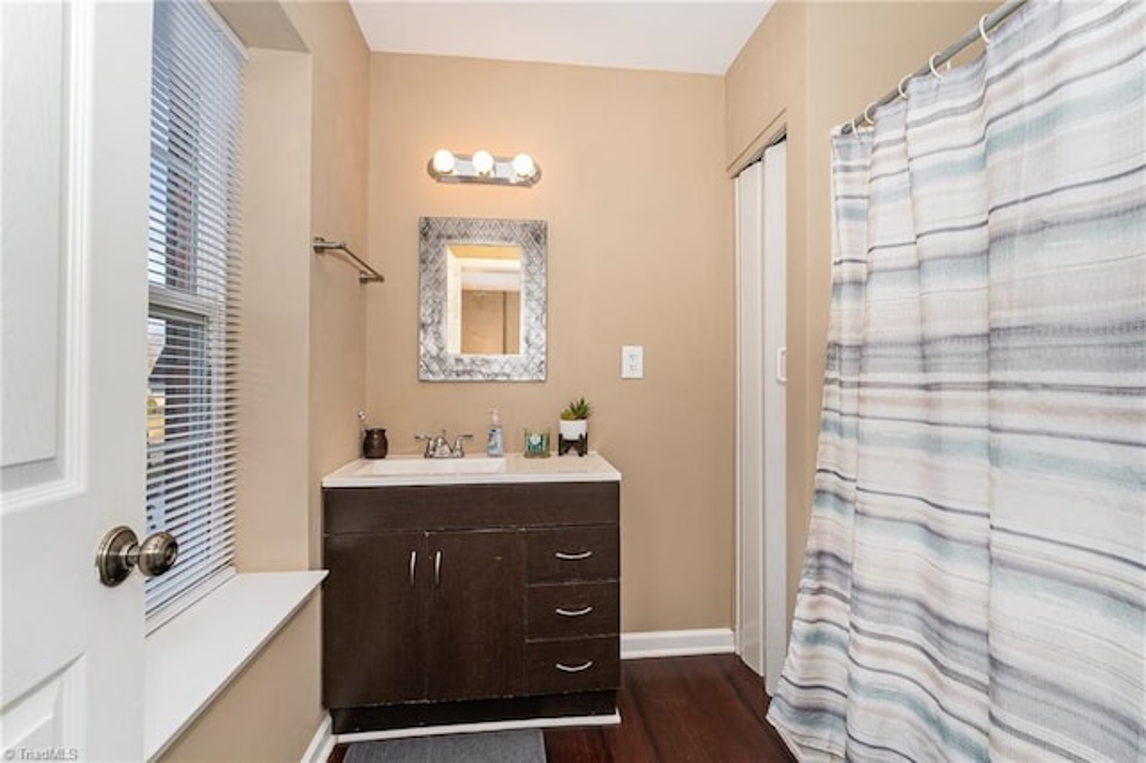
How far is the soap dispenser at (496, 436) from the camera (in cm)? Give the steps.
Endpoints: (495, 408), (495, 457)
Physical size: about 21.0 cm
Size in pixels = 457 - 408 = 49 px
Focal length: about 510 px
Depth = focal length * physical size / size in pixels = 510 * 21.0 / 49 = 218.6 cm
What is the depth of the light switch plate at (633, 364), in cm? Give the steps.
Endpoints: (632, 345), (632, 379)
Physical size: about 15.9 cm
Size in pixels = 379 - 345 = 34 px
Depth = focal length * physical size / size in pixels = 510 * 15.9 / 34 = 238.5 cm
